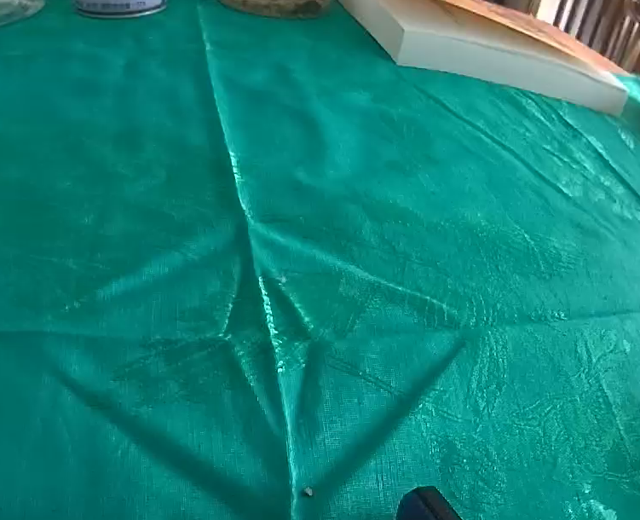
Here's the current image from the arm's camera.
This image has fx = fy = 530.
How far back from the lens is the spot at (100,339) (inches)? 5.1 inches
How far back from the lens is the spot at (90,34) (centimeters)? 27.0 centimeters
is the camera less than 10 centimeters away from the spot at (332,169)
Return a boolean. False
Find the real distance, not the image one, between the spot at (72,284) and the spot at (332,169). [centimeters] 10.9 centimeters
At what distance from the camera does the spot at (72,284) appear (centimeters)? 13.9 centimeters
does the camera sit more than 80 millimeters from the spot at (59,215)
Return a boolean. True
